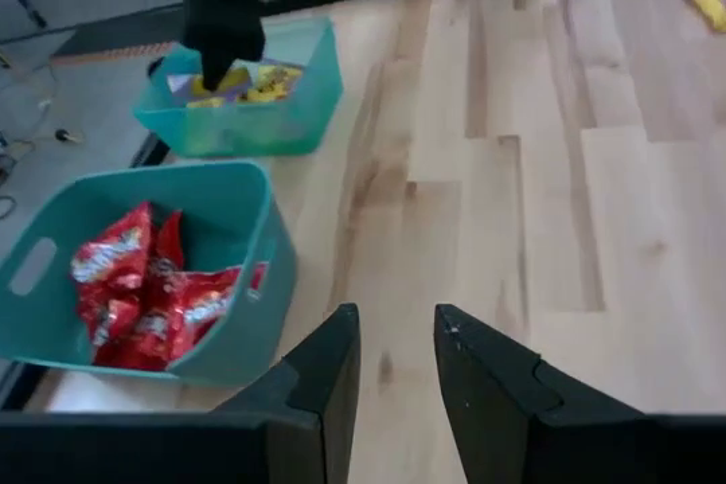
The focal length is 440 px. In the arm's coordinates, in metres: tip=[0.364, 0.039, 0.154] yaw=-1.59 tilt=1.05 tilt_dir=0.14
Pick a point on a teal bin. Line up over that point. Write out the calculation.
Teal bin: at (24, 327)
Going straight down, the gripper lands at: (457, 465)
Gap right in the picture ~ -0.288 m
Gap up in the picture ~ 0.094 m
Picture right, in the arm's axes = (cos(yaw), sin(yaw)) = (cos(-1.59), sin(-1.59)) = (-0.019, -1.000)
Picture up, in the arm's axes = (-sin(yaw), cos(yaw)) = (1.000, -0.019)
Move = gap right * picture right + gap up * picture up = -0.288 * (-0.019, -1.000) + 0.094 * (1.000, -0.019) = (0.099, 0.286) m
New position = tip + move = (0.364, 0.039) + (0.099, 0.286) = (0.463, 0.325) m
Distance to move = sqrt(0.099**2 + 0.286**2) = 0.303 m
Lined up before moving (within 0.02 m)? 0.303 >= 0.02, so no
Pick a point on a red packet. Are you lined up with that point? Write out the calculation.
Red packet: at (110, 260)
Going straight down, the gripper lands at: (457, 465)
Gap right in the picture ~ -0.232 m
Gap up in the picture ~ 0.141 m
Picture right, in the arm's axes = (cos(yaw), sin(yaw)) = (cos(-1.59), sin(-1.59)) = (-0.019, -1.000)
Picture up, in the arm's axes = (-sin(yaw), cos(yaw)) = (1.000, -0.019)
Move = gap right * picture right + gap up * picture up = -0.232 * (-0.019, -1.000) + 0.141 * (1.000, -0.019) = (0.145, 0.229) m
New position = tip + move = (0.364, 0.039) + (0.145, 0.229) = (0.509, 0.268) m
Distance to move = sqrt(0.145**2 + 0.229**2) = 0.271 m
Lined up (within 0.02 m)? 0.271 >= 0.02, so no
